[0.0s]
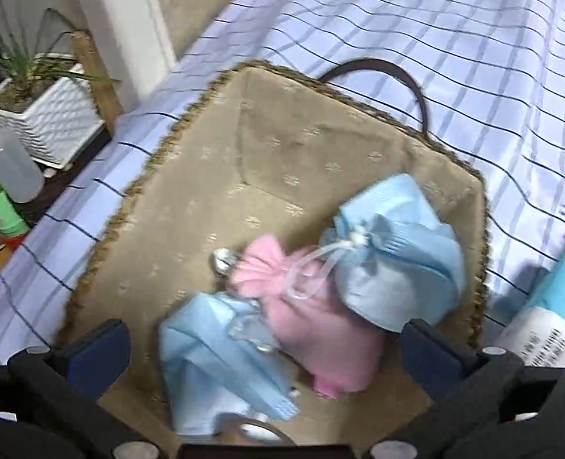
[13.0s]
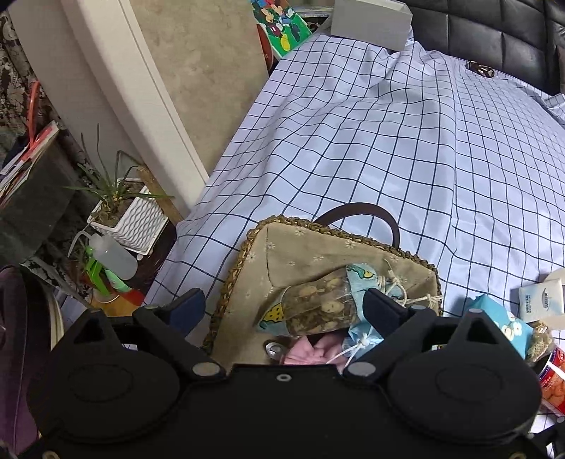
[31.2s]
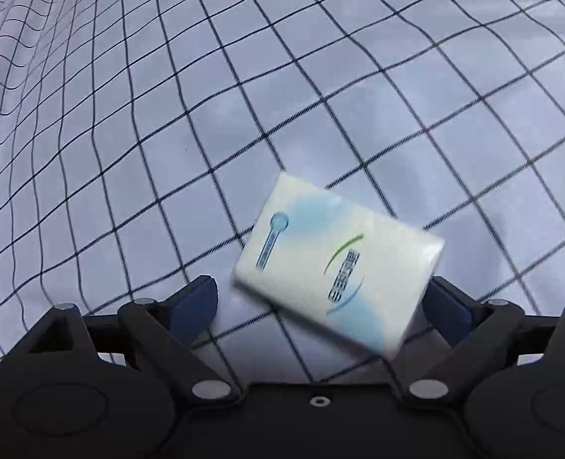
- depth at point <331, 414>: 5.8 centimeters
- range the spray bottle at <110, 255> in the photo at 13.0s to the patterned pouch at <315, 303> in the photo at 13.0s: 45.6 centimeters
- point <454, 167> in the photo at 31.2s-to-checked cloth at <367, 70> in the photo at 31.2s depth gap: 2.6 centimeters
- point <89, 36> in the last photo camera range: 27.7 centimeters
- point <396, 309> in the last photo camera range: 12.0 centimeters
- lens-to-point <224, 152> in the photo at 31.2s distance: 19.0 centimeters
